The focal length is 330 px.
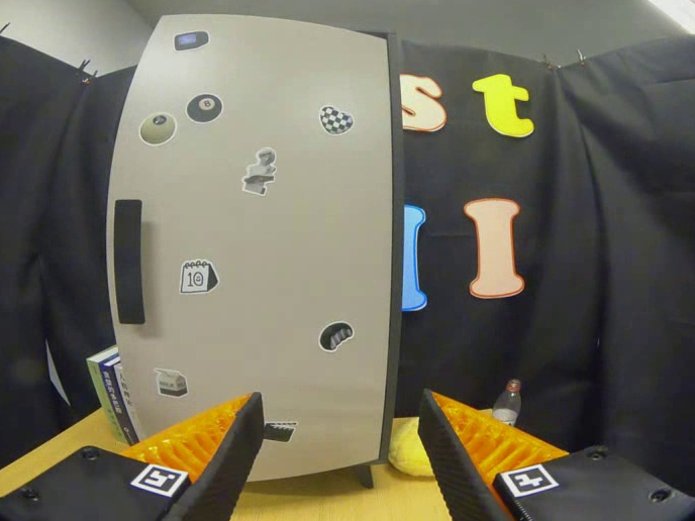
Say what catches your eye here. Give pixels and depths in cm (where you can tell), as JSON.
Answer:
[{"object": "shoe cabinet", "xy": [261, 245]}, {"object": "small plastic bottle", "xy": [507, 402], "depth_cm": 56.8}, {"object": "black vertical handle", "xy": [128, 262]}]

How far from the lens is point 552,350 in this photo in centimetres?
79.3

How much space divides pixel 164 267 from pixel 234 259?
0.230ft

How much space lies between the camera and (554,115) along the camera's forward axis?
0.82m

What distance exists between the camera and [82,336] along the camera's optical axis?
2.548ft

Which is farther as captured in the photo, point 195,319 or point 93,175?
point 93,175

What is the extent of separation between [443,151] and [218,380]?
0.83 meters

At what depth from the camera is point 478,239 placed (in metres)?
0.84

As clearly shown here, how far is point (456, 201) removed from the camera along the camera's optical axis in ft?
2.78

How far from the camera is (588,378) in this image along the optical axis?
2.398 ft

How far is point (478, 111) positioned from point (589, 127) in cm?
37.4

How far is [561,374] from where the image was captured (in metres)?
0.78

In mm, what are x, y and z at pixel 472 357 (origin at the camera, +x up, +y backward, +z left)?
(-314, -851, -352)

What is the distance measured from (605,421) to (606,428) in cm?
2.6

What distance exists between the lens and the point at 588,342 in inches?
29.10

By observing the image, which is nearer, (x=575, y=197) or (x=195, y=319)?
(x=195, y=319)

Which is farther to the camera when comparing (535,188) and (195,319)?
(535,188)

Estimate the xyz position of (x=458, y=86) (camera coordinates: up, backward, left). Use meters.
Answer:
(0.618, -0.849, -0.338)
